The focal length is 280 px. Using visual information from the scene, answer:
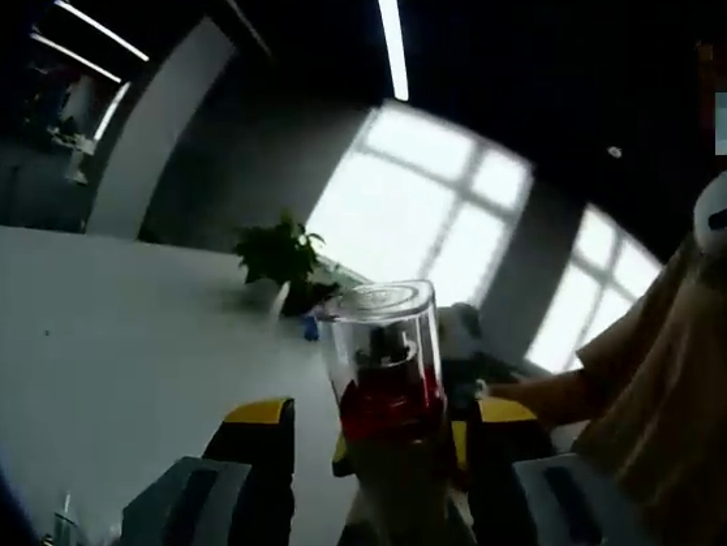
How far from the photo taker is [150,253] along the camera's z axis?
88.2 centimetres

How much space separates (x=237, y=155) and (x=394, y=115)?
1.685 meters

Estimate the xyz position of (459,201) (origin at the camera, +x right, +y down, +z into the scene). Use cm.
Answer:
(83.9, -63.7, 228.2)

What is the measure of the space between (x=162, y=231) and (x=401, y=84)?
3.113m

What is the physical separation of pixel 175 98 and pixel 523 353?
4.005 meters

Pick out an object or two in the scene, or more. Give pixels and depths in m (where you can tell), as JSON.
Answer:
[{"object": "beige sleeve", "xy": [632, 332]}, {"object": "potted plant", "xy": [280, 256], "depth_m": 1.004}, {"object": "white table", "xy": [98, 340]}, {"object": "bottle", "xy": [387, 392], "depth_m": 0.086}]

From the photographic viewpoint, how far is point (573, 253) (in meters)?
2.031

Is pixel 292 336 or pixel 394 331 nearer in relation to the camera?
pixel 394 331

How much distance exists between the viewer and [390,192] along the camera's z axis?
239.5 centimetres

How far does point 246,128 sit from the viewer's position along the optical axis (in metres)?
2.581

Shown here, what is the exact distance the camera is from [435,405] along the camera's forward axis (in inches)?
3.51

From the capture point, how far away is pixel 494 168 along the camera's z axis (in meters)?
2.207

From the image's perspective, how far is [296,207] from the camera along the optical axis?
2.497 metres

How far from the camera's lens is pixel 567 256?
2046 mm

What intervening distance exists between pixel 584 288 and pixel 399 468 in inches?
111.53

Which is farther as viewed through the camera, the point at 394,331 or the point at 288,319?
the point at 288,319

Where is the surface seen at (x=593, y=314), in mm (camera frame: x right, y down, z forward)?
(2238, 385, 1982)

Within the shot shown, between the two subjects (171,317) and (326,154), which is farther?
(326,154)
